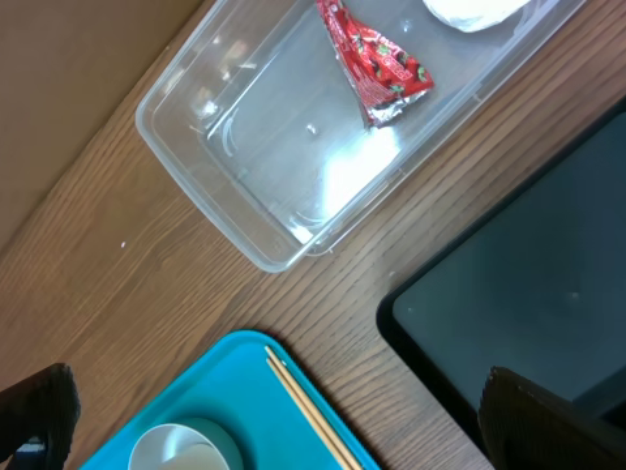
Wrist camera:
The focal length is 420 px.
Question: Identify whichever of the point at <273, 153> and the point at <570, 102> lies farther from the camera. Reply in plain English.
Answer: Between the point at <273, 153> and the point at <570, 102>, the one lying at greater depth is the point at <273, 153>.

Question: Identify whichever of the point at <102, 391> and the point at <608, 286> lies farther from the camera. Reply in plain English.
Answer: Between the point at <102, 391> and the point at <608, 286>, the one lying at greater depth is the point at <102, 391>.

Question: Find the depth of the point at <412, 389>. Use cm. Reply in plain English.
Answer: The point at <412, 389> has a depth from the camera of 39.1cm.

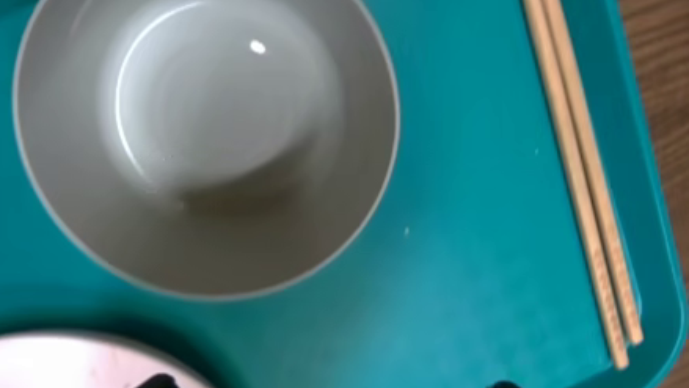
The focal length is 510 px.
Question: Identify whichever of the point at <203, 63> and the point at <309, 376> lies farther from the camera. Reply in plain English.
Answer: Between the point at <203, 63> and the point at <309, 376>, the one lying at greater depth is the point at <309, 376>.

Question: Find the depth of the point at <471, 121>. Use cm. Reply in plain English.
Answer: The point at <471, 121> has a depth from the camera of 22.4cm.

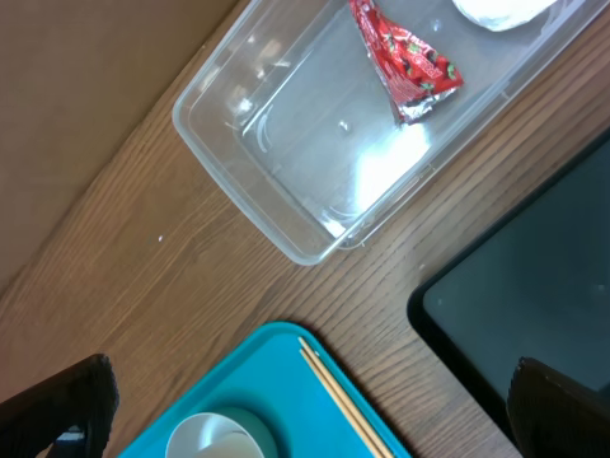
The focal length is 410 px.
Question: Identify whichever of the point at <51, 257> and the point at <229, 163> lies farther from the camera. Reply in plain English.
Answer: Between the point at <51, 257> and the point at <229, 163>, the one lying at greater depth is the point at <51, 257>.

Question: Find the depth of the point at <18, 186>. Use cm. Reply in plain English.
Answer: The point at <18, 186> has a depth from the camera of 45.0cm.

